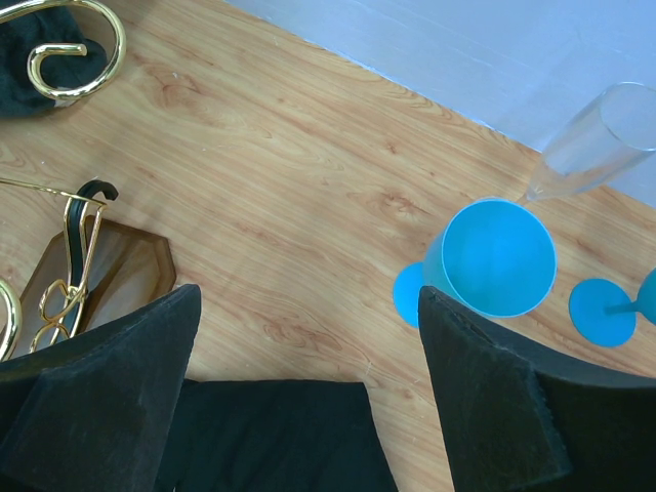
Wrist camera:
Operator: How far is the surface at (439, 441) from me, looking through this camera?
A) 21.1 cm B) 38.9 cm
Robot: B
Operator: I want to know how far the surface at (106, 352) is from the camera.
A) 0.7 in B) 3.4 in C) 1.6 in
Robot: B
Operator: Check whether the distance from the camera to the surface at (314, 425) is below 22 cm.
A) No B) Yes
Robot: A
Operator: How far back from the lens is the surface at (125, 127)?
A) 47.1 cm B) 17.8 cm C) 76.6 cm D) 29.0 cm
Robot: A
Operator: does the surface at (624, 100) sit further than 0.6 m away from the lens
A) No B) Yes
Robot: A
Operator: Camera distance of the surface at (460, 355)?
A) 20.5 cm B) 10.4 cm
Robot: B
